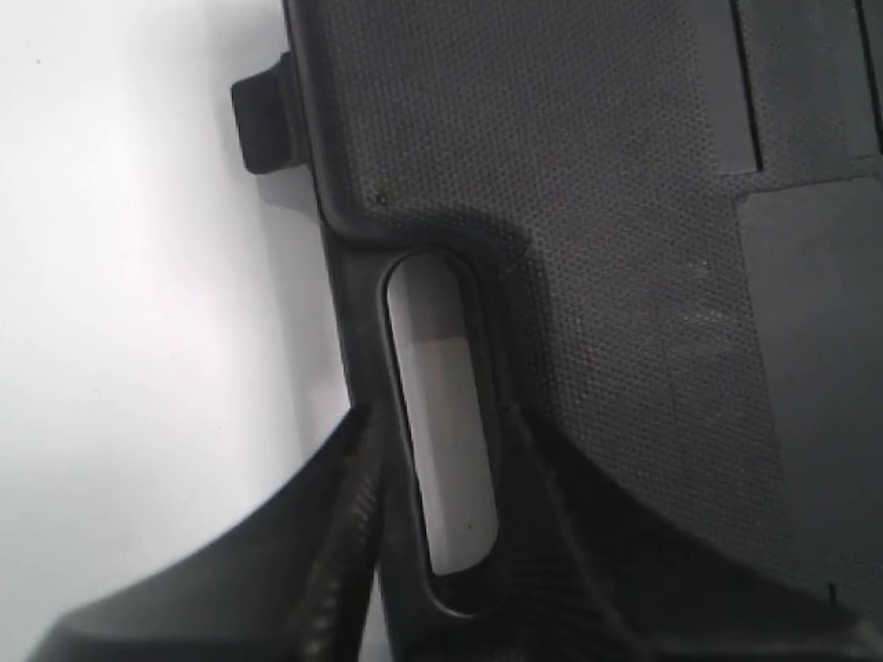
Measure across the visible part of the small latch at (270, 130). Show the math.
Actual span ≈ 2.8 cm
Edges: (262, 72), (276, 170)
Apparent span = √((276 − 262)² + (170 − 72)²) = 99 px
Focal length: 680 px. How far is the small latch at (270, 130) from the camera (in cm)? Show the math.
Depth = focal length × actual span / apparent span = 680 × 2.8 / 99 = 19.2 cm
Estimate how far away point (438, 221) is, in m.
0.175
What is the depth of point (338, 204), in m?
0.174
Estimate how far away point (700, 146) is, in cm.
18.7
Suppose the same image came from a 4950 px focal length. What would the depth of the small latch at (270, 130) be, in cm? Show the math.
Depth = focal length × actual span / apparent span = 4950 × 2.8 / 99 = 140.0 cm
